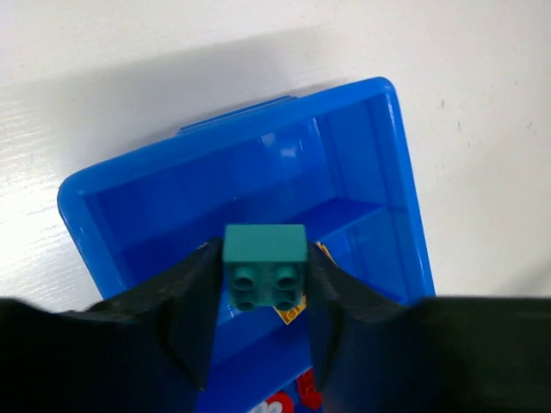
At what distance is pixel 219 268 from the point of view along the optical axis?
0.442ft

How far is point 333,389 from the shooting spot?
2.71 inches

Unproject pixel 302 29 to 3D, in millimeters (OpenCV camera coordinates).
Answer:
(22, -145, 271)

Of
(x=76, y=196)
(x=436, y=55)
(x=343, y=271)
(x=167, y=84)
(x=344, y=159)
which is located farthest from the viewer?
(x=436, y=55)

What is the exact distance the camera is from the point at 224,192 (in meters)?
0.252

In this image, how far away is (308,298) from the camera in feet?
0.373

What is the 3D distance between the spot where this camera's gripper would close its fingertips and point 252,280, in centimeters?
2.6

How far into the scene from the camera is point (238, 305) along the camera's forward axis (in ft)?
0.456

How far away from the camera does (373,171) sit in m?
0.247

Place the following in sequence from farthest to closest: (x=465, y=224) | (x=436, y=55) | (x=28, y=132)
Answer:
1. (x=465, y=224)
2. (x=436, y=55)
3. (x=28, y=132)

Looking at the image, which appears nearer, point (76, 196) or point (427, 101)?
point (76, 196)

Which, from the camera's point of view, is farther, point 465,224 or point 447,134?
point 465,224

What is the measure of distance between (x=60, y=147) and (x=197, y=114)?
8.9cm

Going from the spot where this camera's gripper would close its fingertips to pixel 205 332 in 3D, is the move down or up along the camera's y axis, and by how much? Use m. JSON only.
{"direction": "down", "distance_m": 0.024}

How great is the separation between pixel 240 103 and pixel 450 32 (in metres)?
0.256

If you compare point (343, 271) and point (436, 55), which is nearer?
point (343, 271)

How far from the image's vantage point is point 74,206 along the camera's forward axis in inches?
5.45

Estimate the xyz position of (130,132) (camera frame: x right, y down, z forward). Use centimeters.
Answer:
(-9.5, -5.1, 22.1)

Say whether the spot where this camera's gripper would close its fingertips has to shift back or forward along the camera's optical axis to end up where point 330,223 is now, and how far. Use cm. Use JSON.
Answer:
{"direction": "forward", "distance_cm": 10.1}

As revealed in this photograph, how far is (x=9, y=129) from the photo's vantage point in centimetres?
19.1

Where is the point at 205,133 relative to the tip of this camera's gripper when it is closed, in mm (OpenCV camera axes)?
(-27, -53, 11)

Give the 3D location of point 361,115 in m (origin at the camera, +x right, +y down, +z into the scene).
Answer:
(0.060, -0.065, 0.235)

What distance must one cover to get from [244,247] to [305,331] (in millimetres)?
170

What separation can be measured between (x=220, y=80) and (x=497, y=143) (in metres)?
0.357

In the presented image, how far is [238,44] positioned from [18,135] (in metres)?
0.155

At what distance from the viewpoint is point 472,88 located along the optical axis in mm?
378

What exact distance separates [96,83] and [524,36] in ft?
1.598
